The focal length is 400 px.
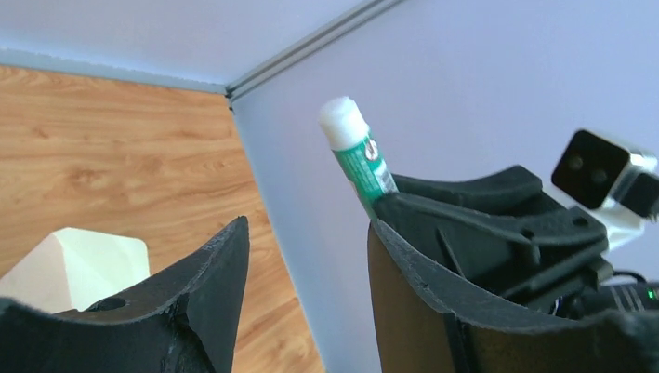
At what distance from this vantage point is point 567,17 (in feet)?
2.10

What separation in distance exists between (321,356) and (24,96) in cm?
74.1

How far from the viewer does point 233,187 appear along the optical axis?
0.77 m

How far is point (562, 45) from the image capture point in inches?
25.46

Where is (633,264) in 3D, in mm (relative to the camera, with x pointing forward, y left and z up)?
(636, -468, -121)

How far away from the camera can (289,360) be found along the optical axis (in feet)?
2.40

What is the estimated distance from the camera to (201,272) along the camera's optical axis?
0.304 feet

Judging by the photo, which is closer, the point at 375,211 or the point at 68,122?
the point at 375,211

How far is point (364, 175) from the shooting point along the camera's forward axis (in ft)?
0.59

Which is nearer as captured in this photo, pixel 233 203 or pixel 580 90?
pixel 580 90

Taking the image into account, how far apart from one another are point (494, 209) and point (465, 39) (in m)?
0.56

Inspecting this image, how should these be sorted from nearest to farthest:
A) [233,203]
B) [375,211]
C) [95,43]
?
[375,211]
[95,43]
[233,203]

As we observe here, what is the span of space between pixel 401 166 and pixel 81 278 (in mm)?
554

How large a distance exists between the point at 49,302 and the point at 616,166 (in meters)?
0.53

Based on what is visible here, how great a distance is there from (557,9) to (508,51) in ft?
0.29

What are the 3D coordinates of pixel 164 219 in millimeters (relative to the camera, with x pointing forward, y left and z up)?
(595, 250, -49)

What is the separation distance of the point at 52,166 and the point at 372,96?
546 millimetres

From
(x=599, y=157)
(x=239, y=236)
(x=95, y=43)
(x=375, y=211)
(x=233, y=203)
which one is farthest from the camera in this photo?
(x=233, y=203)

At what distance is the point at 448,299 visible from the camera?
3.18 inches

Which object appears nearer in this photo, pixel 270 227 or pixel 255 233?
pixel 255 233

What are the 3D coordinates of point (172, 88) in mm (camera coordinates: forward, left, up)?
(714, 286, 177)

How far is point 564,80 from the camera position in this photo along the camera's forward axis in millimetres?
651

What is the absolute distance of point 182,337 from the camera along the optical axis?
6.9 centimetres
